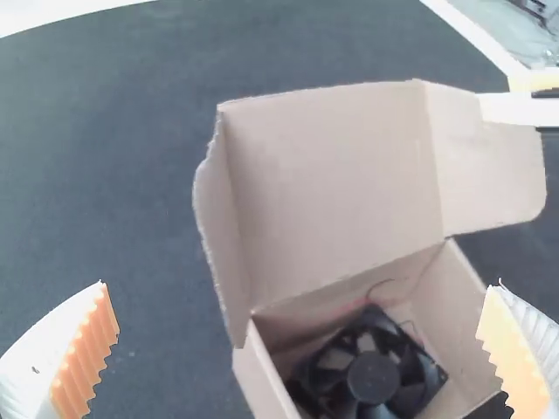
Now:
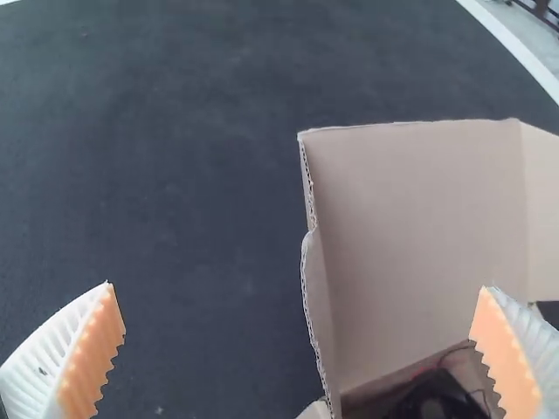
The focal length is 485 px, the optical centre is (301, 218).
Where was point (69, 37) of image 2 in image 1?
[51, 67]
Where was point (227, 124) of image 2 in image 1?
[187, 124]
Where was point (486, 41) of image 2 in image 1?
[433, 29]
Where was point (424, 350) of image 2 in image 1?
[338, 274]
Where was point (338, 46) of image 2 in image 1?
[286, 50]
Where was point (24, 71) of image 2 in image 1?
[15, 98]
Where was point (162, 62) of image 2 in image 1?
[131, 79]
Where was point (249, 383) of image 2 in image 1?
[208, 326]
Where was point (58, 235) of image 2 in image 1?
[52, 223]
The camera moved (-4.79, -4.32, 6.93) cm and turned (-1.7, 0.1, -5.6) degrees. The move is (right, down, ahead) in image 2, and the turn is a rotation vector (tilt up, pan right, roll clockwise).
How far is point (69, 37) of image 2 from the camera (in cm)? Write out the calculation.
Same point in image 1: (51, 67)
Lens distortion: too large to triangulate
Depth ≈ 49.6 cm
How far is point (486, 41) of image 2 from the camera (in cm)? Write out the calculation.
Same point in image 1: (433, 29)
Lens distortion: too large to triangulate
Depth ≈ 78.1 cm
